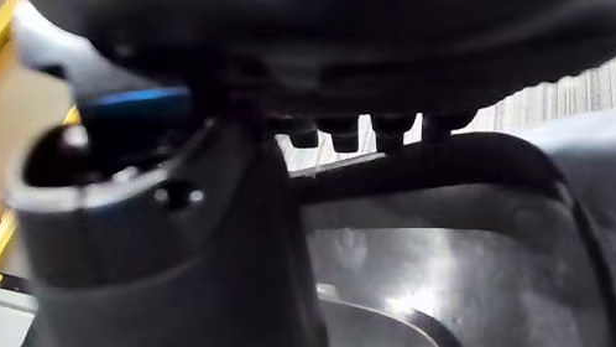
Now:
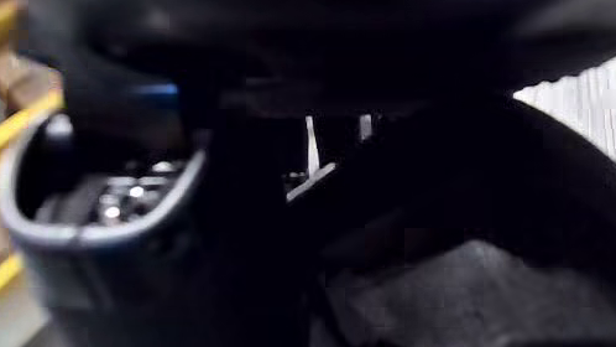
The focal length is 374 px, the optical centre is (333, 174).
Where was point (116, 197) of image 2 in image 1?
moved
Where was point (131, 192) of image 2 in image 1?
moved
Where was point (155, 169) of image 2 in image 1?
moved
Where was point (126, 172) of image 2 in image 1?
moved
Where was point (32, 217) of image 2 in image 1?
on the gripper
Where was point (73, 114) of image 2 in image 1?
on the gripper
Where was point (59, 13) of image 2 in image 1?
on the gripper
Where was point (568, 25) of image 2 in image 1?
on the gripper
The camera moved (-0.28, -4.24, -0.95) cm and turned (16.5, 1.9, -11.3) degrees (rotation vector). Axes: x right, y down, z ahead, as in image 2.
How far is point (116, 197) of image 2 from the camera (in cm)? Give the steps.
Match in image 1: it moved, so can't triangulate
Estimated depth ~ 4.4 cm
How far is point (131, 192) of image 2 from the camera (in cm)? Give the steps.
Match in image 1: it moved, so can't triangulate
Estimated depth ~ 4.4 cm
